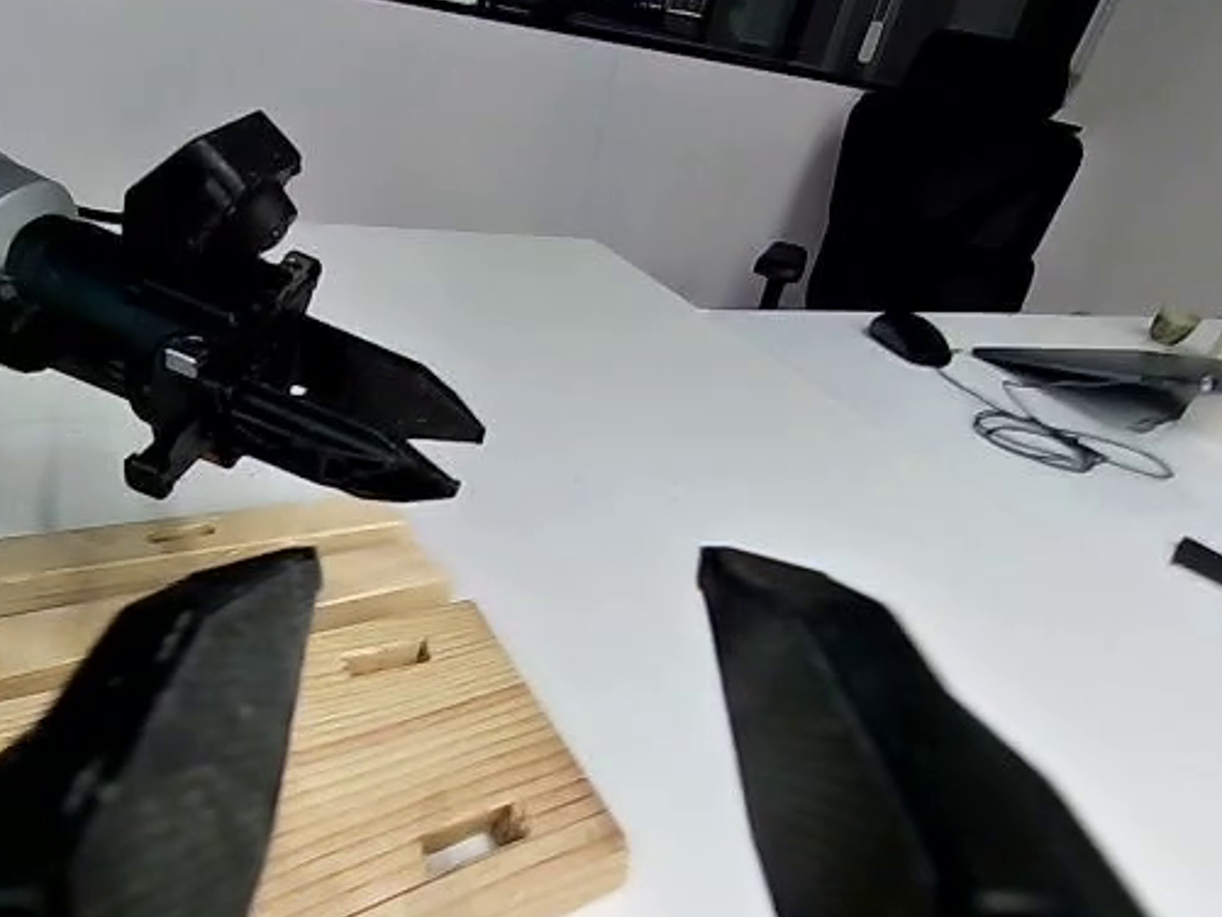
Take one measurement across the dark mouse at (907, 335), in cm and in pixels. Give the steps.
True span ~ 8.6 cm
Edges: (879, 318), (950, 360)
Span in the image = sqrt((950 - 879)**2 + (360 - 318)**2) = 82 px
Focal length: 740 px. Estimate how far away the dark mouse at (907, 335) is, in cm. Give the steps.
Distance from the camera = focal length * true span / span in the image = 740 * 8.6 / 82 = 77.6 cm
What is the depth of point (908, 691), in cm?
6.5
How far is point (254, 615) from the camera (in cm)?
8.1
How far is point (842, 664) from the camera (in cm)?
6.8
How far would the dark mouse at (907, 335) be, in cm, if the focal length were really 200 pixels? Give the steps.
Distance from the camera = focal length * true span / span in the image = 200 * 8.6 / 82 = 21.0 cm
